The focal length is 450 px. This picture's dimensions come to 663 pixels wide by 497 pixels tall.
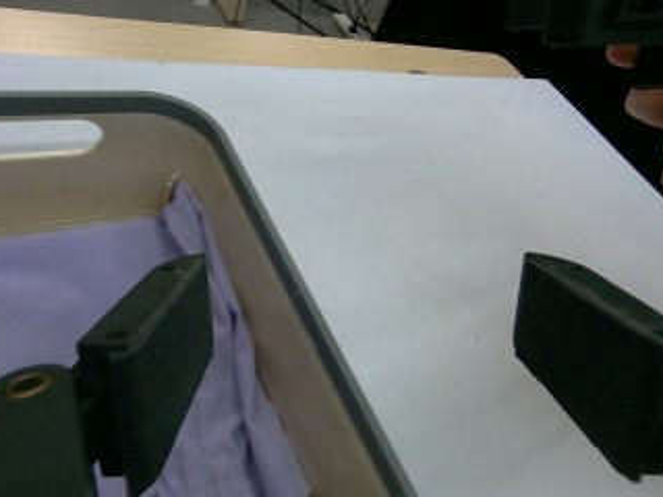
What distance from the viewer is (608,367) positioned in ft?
0.241

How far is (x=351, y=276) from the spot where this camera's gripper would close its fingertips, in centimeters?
22.1

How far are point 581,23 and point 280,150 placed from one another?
27.1 cm

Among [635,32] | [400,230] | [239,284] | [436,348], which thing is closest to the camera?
[635,32]

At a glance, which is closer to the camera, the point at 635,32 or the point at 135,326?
the point at 135,326

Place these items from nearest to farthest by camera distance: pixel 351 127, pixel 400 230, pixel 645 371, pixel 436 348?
pixel 645 371, pixel 436 348, pixel 400 230, pixel 351 127

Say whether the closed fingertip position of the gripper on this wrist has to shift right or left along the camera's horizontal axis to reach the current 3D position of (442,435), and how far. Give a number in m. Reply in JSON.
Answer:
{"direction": "right", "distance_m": 0.061}

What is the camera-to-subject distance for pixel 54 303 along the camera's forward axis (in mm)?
228

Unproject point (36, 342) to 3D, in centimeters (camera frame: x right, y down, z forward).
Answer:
(-14.1, 4.5, 21.3)

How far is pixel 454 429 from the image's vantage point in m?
0.289

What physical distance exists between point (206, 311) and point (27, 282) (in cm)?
18.8

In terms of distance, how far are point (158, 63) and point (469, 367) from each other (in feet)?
1.192

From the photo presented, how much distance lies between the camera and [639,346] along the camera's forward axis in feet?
0.222

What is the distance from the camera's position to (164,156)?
0.263 metres

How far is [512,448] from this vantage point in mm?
297

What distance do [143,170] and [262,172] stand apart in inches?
4.48

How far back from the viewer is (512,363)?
13.47 inches

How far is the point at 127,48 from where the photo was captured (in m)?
0.425

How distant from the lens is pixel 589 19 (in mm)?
147

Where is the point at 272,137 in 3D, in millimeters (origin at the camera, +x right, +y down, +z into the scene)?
(-52, -97, 393)

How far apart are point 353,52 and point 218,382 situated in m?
0.489

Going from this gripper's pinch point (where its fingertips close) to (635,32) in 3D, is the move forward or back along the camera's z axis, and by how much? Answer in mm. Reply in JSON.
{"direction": "forward", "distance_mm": 37}

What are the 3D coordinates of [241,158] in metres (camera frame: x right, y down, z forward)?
(-0.073, -0.073, 0.365)

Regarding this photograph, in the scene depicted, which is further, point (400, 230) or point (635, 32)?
point (400, 230)

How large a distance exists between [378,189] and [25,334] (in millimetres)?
285

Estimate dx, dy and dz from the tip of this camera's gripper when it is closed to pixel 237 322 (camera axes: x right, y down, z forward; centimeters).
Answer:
(-5.8, 3.1, 11.9)

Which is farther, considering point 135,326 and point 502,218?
point 502,218
